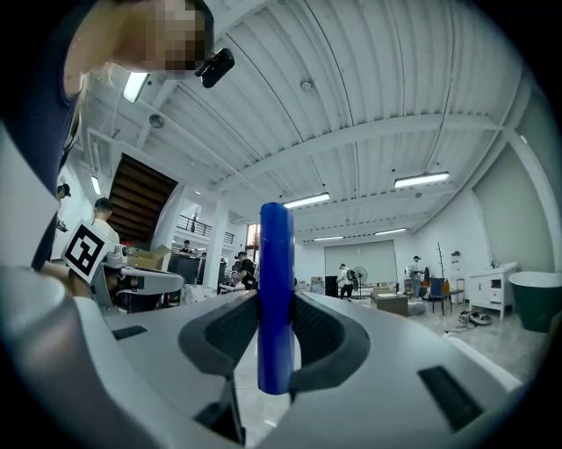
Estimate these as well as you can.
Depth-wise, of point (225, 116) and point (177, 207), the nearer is point (225, 116).
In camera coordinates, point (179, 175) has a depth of 2.01 metres.
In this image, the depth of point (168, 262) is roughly 1.85 metres.
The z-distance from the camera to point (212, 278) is 2.35 metres.
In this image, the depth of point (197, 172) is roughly 2.29 metres.
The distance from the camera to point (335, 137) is 1.43 metres.
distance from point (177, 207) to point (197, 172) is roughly 0.79 metres
